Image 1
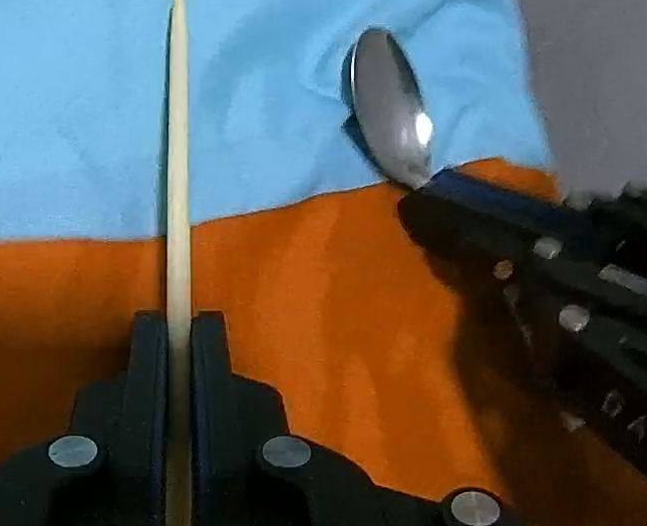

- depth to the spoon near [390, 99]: 17.4 centimetres
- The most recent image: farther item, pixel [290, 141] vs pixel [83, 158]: pixel [290, 141]
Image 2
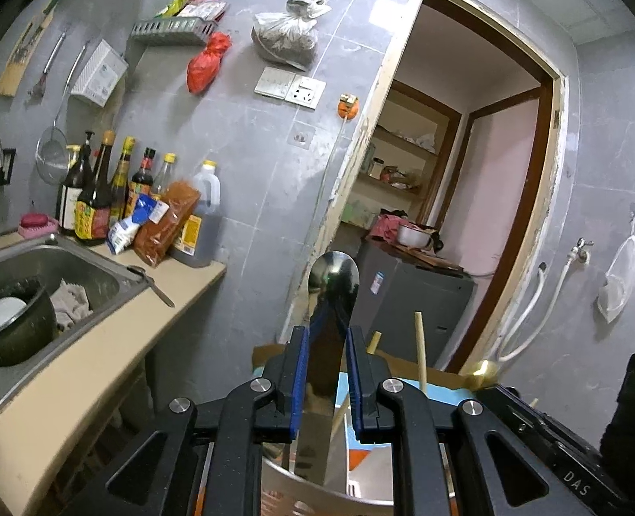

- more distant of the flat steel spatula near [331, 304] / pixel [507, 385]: pixel [507, 385]
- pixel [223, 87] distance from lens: 58.2 centimetres
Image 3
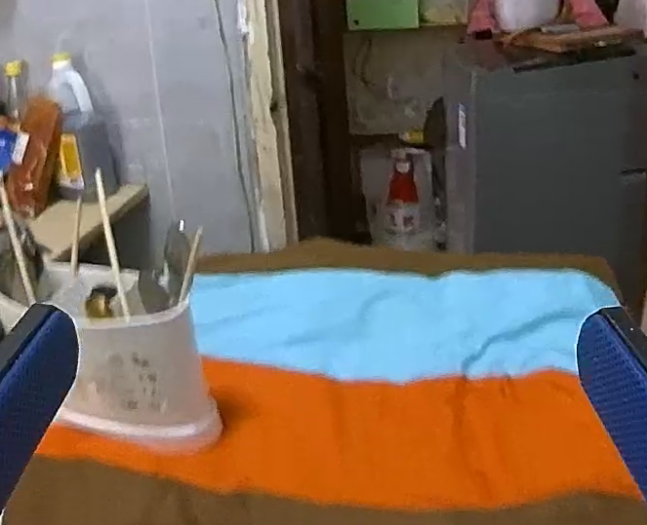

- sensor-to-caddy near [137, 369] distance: 42.5 centimetres
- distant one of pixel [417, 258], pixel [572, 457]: pixel [417, 258]
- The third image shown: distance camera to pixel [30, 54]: 97.6 centimetres
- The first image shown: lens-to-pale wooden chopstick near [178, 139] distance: 13.8 centimetres
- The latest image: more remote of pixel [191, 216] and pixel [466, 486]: pixel [191, 216]
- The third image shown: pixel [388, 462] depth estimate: 43.6 centimetres
